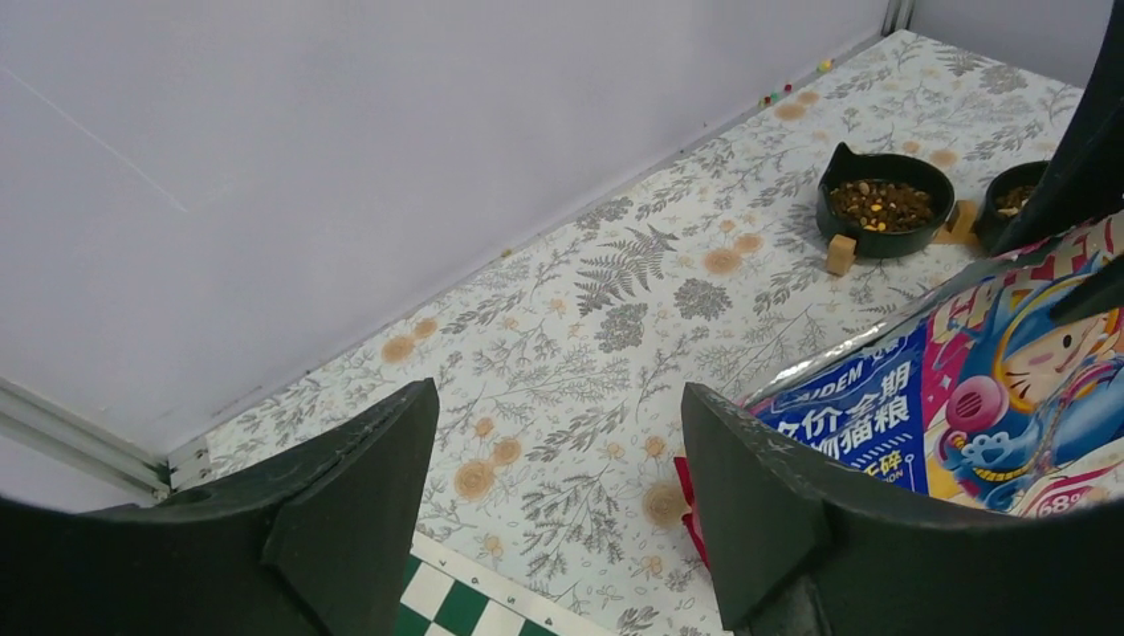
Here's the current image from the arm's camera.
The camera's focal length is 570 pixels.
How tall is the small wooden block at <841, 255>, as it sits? 4.5 cm.
